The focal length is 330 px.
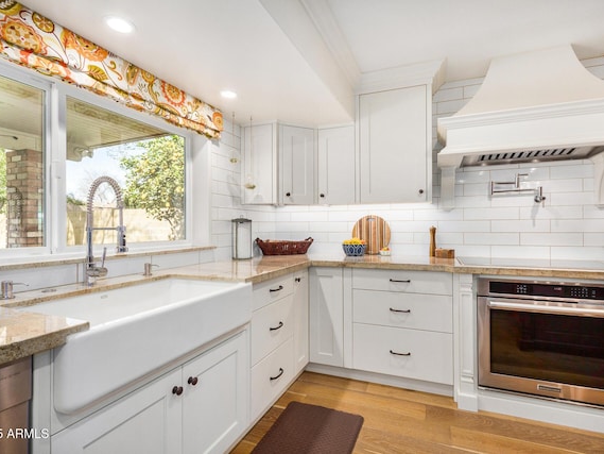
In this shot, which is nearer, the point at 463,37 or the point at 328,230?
the point at 463,37

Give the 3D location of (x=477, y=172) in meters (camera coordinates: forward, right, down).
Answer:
(2.62, 1.44, -0.44)

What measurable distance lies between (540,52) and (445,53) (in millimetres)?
635

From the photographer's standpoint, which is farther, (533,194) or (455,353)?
(533,194)

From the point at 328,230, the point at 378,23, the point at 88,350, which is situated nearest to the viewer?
the point at 88,350

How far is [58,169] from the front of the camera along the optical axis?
1.65 meters

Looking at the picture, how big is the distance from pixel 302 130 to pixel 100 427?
2.49 metres

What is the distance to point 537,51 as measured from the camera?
2223 millimetres

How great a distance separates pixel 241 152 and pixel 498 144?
6.60 ft

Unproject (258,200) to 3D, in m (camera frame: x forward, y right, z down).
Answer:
(2.85, -0.37, -0.23)

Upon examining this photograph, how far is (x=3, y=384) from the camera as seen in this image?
75 centimetres

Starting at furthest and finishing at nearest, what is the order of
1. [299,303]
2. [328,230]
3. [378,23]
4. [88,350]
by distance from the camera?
[328,230]
[299,303]
[378,23]
[88,350]

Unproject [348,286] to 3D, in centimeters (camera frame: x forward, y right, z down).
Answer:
(239, 35, 44)

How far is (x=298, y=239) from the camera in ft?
10.7

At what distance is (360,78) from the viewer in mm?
2663

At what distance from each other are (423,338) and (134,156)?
2246mm

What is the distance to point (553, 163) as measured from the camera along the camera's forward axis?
241cm

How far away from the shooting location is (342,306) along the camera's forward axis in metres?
2.41

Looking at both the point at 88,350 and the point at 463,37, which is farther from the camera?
the point at 463,37

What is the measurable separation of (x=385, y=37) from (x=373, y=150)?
0.84m

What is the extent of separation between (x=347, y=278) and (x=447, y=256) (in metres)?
0.83

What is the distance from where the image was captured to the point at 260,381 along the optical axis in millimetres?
1848

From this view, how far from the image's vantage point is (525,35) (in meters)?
2.08
